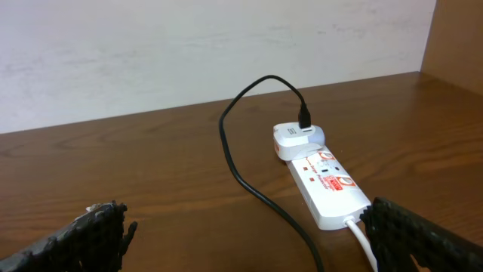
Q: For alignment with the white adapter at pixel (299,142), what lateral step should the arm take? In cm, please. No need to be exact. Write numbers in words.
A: eight centimetres right
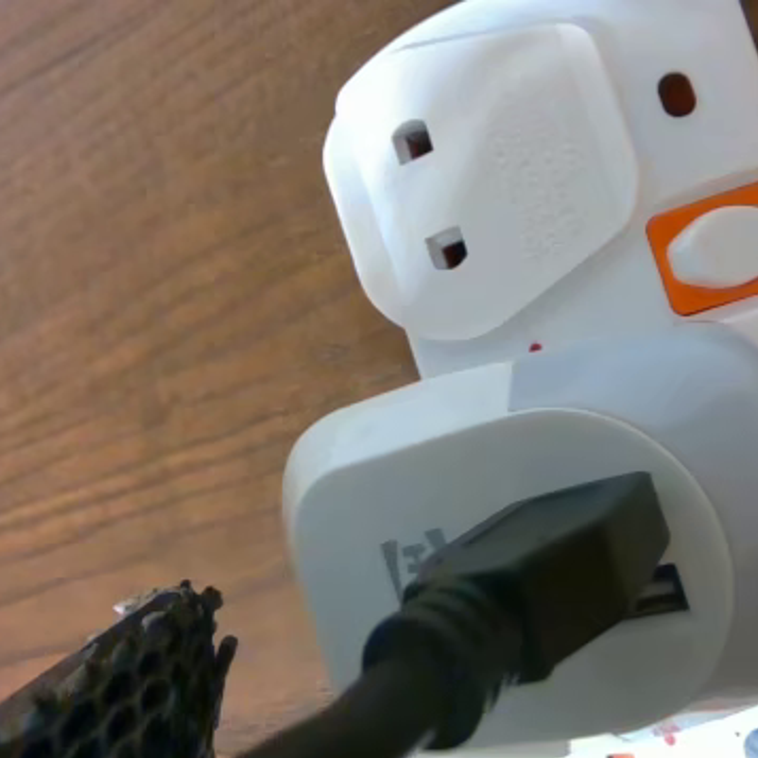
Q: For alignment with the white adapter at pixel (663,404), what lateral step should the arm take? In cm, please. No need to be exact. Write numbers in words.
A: two centimetres right
